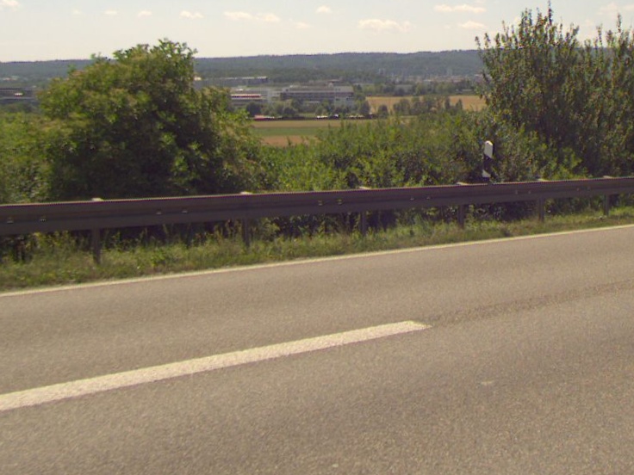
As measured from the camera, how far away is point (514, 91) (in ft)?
68.4

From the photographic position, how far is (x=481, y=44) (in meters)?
22.1

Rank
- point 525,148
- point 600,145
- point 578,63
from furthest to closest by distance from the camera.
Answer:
point 578,63, point 600,145, point 525,148

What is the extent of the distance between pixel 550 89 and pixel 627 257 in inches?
445

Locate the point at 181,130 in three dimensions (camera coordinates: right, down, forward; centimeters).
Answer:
(-213, -164, 1363)

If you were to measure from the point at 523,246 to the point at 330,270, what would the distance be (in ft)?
10.7

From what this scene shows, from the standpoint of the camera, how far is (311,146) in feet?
60.6

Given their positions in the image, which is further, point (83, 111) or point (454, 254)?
point (83, 111)

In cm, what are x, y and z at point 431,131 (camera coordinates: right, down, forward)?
(271, -238, 1970)

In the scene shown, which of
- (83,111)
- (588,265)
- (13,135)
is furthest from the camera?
(13,135)

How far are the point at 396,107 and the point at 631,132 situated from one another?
24.1ft

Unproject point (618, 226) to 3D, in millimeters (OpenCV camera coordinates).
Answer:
(4987, -157, 13801)

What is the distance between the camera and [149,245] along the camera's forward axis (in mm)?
11197

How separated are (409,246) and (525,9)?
39.2ft

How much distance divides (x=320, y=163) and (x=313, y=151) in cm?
116

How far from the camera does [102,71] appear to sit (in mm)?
13852

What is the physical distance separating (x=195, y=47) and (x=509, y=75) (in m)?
9.76

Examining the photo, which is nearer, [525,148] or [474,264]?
[474,264]

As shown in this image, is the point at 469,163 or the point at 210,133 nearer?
the point at 210,133

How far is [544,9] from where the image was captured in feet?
69.6

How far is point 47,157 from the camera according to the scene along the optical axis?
1346 centimetres

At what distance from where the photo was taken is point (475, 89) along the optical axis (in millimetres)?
23094

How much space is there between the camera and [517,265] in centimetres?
979
